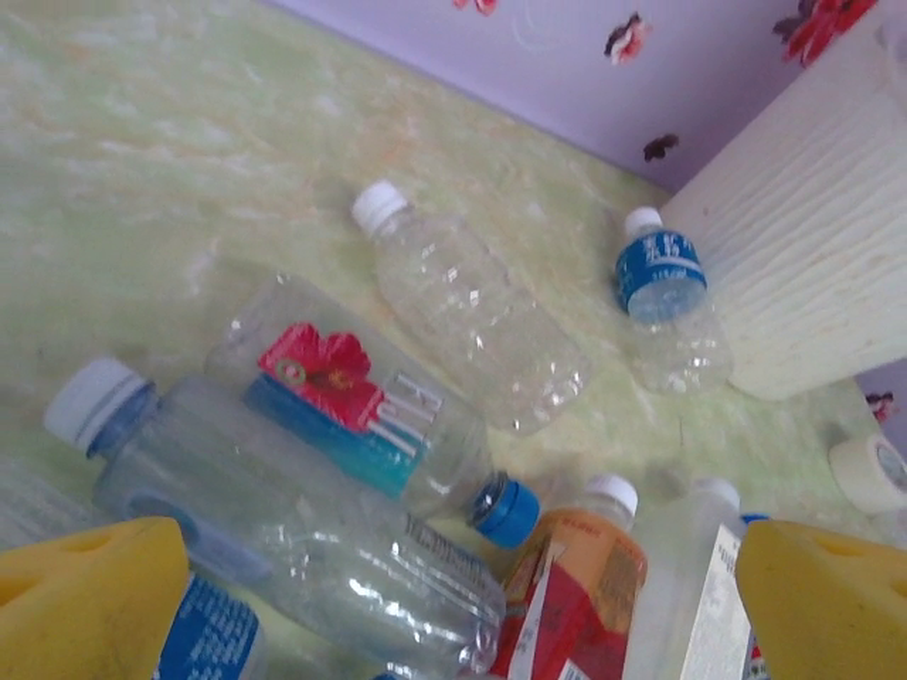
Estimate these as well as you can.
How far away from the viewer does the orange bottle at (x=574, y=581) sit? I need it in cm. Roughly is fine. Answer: 24 centimetres
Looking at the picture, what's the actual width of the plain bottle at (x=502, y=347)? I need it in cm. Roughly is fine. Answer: 6 centimetres
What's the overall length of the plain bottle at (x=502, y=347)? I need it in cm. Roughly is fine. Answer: 16 centimetres
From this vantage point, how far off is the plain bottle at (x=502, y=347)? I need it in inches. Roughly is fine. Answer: 11 inches
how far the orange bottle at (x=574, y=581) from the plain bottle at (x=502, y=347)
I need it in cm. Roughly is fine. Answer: 12 centimetres
